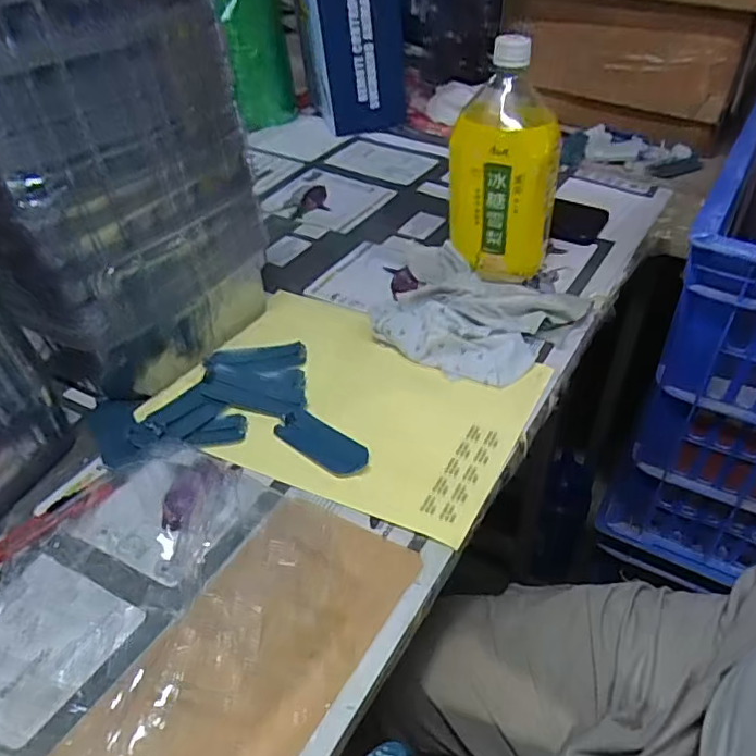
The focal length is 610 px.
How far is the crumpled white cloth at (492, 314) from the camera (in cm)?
56.7
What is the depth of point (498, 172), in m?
0.530
